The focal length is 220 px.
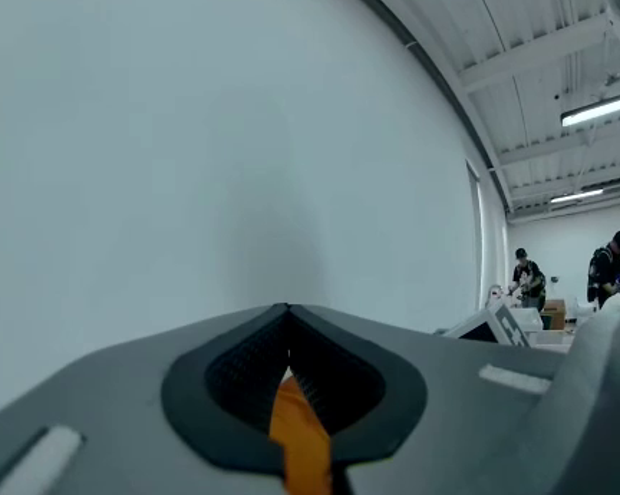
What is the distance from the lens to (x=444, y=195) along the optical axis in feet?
3.69

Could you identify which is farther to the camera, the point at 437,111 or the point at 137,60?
the point at 437,111

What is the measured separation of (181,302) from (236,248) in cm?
13.6

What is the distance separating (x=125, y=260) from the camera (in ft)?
0.92

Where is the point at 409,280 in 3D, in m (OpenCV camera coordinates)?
(0.373, 0.132, 0.800)

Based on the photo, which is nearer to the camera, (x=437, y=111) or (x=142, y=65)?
(x=142, y=65)

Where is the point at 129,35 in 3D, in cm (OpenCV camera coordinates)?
(-36.6, -41.3, 21.5)

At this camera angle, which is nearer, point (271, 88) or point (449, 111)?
point (271, 88)

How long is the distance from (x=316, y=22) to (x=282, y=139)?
0.61 m

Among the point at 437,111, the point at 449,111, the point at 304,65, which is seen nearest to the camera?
the point at 304,65

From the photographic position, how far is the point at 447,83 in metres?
1.47

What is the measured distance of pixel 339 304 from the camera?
56.5cm

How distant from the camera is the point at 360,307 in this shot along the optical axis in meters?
0.62

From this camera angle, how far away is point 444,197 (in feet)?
3.69

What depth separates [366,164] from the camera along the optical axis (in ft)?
2.16

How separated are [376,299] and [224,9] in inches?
37.57

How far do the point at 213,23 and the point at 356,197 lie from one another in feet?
2.03

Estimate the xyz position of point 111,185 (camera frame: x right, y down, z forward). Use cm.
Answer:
(-31.7, -8.4, 25.5)

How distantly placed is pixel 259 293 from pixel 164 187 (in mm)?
267

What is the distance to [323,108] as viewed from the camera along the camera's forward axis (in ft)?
1.80

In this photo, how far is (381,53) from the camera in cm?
84.2

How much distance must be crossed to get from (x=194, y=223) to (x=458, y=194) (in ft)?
5.34

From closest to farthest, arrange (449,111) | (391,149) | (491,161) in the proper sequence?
(391,149), (449,111), (491,161)
